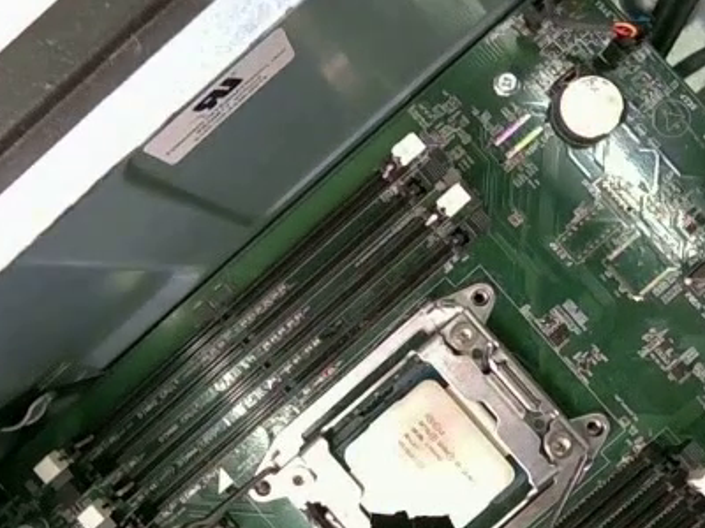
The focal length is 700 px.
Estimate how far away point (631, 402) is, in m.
0.22
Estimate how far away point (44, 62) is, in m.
0.08
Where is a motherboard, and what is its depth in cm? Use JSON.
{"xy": [654, 301], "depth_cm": 22.4}
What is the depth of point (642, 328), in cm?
22.4
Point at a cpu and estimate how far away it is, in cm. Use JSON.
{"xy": [429, 447], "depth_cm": 21.8}
